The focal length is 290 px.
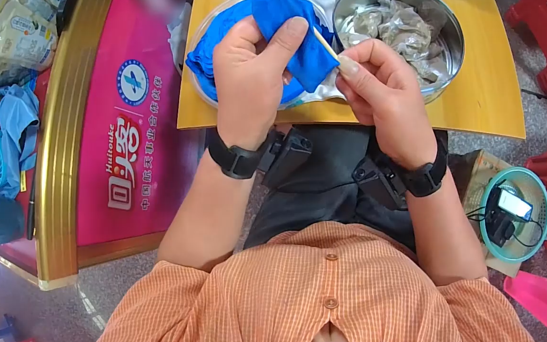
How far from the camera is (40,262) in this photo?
0.285 meters

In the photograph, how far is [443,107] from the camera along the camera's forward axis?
1.280 ft

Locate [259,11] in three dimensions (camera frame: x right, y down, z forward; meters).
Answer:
(-0.009, -0.136, 0.222)

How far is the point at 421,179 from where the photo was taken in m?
0.261

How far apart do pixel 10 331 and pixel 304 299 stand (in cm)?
219.7

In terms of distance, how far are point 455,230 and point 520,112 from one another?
0.889ft

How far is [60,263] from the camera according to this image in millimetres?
311

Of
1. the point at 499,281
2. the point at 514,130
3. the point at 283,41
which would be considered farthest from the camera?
the point at 499,281

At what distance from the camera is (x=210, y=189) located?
30.1cm

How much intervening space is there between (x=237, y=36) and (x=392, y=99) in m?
0.143

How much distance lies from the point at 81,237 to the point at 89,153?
0.133 metres

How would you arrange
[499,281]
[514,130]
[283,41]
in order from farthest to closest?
[499,281] → [514,130] → [283,41]

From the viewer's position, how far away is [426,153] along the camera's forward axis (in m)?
0.248

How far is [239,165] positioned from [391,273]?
0.183m

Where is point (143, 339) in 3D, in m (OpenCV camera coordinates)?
(-0.109, 0.140, 0.198)

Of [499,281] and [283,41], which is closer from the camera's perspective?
[283,41]

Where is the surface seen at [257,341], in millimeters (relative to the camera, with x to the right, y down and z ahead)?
(-11, 133, 201)

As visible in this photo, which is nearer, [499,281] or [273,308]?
[273,308]

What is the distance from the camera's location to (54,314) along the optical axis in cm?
110.3

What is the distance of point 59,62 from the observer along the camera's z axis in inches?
12.09

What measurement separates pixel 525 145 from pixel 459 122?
0.675 meters

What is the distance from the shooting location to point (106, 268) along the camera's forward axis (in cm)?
106.1
